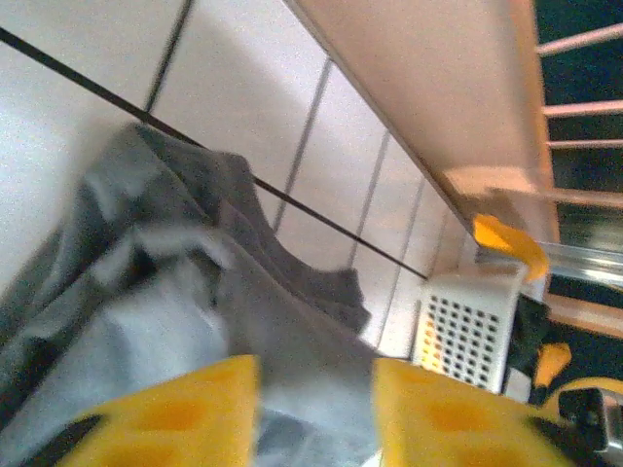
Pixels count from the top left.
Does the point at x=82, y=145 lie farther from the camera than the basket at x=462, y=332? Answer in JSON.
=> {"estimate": false}
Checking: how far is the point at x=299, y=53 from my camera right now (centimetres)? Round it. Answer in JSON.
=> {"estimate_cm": 23}
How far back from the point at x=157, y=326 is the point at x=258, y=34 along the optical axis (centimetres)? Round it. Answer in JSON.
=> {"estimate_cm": 6}
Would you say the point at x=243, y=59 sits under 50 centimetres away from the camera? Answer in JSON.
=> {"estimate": true}
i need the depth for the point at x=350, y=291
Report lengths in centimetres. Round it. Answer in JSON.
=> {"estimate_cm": 31}
